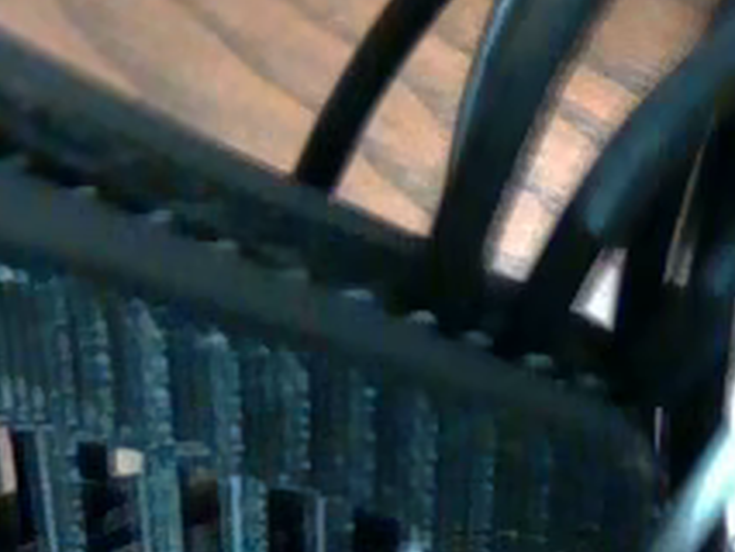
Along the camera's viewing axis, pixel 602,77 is one hundred seventy-six millimetres out.
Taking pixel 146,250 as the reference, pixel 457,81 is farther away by one hundred twenty-seven millimetres.
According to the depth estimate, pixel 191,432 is sixty-six millimetres from the camera.
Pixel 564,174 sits one hundred eighty-three millimetres from the camera.
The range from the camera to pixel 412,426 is sixty-eight millimetres.
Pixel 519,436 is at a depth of seventy-one millimetres.
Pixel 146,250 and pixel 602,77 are one hundred twenty-three millimetres apart.
